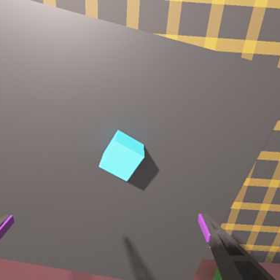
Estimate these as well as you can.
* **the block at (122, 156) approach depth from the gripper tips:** 2.9 inches
